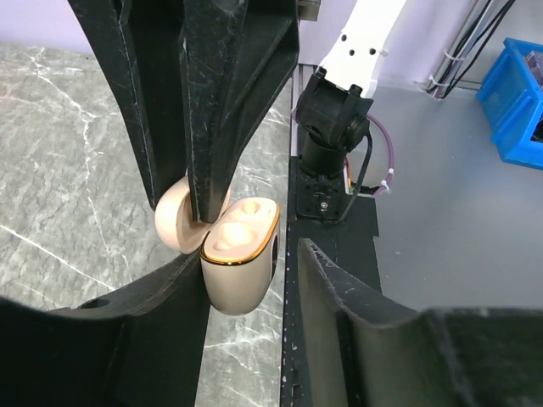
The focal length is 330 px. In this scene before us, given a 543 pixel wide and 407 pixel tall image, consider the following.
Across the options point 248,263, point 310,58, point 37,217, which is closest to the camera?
point 248,263

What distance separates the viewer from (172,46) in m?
0.11

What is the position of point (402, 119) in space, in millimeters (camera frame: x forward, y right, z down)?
(611, 244, -160)

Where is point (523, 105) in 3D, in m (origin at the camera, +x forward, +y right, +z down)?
(0.534, 0.411, -0.163)

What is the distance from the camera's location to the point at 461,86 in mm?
697

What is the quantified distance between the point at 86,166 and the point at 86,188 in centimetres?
4.1

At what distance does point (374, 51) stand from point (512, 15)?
1.467 feet

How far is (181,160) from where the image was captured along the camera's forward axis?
4.98 inches

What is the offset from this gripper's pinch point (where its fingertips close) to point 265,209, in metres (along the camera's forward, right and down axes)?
(-0.015, 0.004, -0.016)

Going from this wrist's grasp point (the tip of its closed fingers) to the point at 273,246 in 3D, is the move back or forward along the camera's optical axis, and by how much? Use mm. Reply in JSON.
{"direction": "back", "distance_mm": 24}

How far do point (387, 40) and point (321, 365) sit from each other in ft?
1.18

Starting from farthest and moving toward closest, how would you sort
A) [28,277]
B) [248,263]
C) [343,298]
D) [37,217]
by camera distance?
[37,217] > [28,277] > [248,263] > [343,298]

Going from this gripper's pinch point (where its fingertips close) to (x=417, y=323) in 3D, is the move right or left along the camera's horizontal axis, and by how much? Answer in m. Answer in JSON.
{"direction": "right", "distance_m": 0.022}

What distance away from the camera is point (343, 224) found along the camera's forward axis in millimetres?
451

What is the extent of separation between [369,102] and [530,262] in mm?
314

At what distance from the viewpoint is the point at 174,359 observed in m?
0.09

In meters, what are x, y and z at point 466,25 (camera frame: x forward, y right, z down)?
(0.577, 0.344, -0.318)

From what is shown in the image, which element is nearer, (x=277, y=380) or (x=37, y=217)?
(x=277, y=380)

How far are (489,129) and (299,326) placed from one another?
538mm

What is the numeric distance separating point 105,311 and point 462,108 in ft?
2.46

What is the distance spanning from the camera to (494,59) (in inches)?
26.10

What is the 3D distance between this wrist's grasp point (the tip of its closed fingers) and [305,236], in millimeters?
290

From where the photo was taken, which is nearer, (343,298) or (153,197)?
(343,298)

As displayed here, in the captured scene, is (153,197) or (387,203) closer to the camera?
(153,197)

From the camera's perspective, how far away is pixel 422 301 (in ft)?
1.29

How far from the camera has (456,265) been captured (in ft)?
1.41

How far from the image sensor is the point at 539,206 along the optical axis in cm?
51.3
